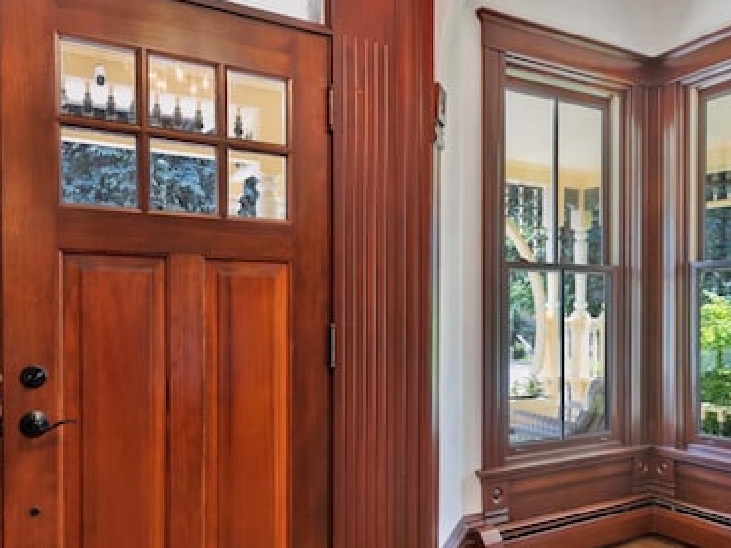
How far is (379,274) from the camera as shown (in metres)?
2.25

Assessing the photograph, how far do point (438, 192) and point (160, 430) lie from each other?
4.26ft

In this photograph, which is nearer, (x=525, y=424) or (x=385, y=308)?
(x=385, y=308)

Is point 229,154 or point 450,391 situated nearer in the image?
point 229,154

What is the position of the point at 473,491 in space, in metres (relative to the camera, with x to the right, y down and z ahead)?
(0.51, 1.03, 3.00)

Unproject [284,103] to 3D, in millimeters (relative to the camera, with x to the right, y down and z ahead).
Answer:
(-252, -543, 2159)

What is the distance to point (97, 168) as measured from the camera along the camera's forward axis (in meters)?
1.92

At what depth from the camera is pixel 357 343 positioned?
7.23ft

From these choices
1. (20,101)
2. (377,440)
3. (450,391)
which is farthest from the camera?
(450,391)

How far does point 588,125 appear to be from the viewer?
352cm

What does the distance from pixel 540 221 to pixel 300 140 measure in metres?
1.64

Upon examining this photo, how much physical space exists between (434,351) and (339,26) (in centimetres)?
118

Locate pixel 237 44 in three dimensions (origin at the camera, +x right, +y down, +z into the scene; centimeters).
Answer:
(-38, -70, 209)

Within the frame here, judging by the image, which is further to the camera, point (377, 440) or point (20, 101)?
point (377, 440)

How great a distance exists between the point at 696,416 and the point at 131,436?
2860 mm

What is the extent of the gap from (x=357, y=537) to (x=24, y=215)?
1.40 meters

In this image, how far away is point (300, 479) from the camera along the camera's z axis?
211 centimetres

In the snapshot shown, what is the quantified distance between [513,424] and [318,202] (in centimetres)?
167

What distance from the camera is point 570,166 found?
3.46m

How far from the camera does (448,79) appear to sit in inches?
108

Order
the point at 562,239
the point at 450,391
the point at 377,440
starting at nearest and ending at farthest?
1. the point at 377,440
2. the point at 450,391
3. the point at 562,239

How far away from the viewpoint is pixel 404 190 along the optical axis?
2306mm

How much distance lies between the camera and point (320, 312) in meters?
2.16
